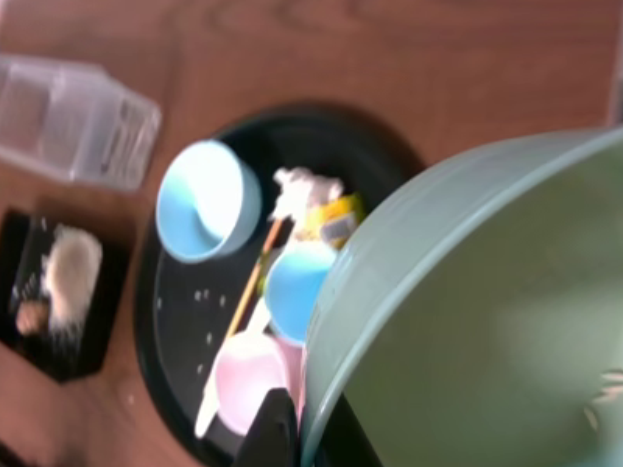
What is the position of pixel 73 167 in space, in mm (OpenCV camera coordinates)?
(-262, -73, 553)

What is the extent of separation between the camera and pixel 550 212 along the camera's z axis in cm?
12.7

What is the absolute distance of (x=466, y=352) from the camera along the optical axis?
13.9 centimetres

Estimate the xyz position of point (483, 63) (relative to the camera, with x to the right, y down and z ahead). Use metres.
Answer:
(0.142, -0.140, 0.419)

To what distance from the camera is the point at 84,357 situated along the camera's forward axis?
60.5cm

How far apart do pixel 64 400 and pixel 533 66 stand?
66.7 centimetres

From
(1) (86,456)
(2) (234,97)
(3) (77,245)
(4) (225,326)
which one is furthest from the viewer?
(3) (77,245)

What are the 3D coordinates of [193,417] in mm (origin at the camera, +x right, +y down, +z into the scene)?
(-124, 195, 527)

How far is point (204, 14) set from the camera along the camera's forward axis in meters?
0.625

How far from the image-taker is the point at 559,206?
126mm

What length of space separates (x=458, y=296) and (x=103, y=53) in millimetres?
751

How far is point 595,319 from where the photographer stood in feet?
0.453

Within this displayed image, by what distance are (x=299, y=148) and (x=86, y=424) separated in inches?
17.42

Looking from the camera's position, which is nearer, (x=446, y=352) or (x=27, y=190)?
(x=446, y=352)

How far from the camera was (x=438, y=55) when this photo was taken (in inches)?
17.45

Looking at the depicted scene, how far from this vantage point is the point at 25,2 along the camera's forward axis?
35.85 inches

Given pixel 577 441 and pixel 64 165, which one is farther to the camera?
pixel 64 165

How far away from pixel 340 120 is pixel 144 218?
0.976 feet

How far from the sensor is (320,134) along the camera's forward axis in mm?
492

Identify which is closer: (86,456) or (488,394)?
(488,394)

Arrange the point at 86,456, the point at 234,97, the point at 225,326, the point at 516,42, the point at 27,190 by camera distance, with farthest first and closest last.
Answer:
the point at 27,190 > the point at 86,456 > the point at 234,97 > the point at 225,326 > the point at 516,42

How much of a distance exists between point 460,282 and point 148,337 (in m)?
0.510

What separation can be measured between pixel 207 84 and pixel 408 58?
255mm
